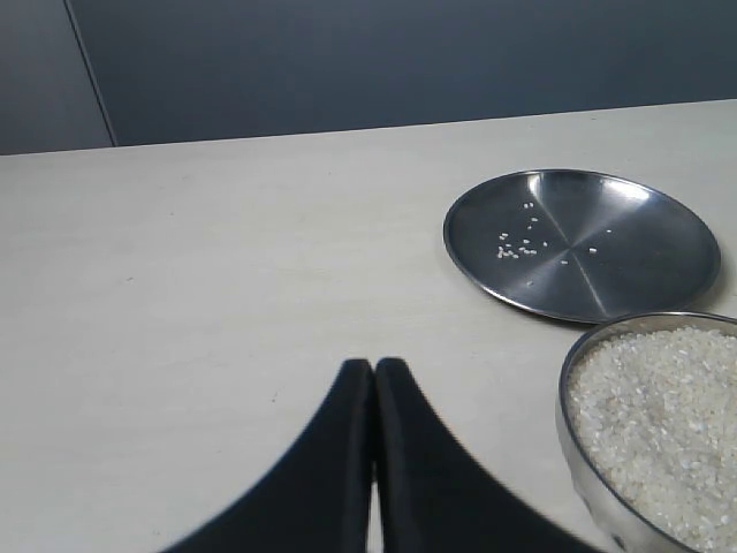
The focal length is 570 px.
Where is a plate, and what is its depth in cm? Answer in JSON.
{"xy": [582, 242], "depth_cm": 45.6}
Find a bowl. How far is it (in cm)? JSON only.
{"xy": [572, 442], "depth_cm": 23.7}
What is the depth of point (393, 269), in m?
0.443
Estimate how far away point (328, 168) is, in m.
0.588
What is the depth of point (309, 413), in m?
0.333
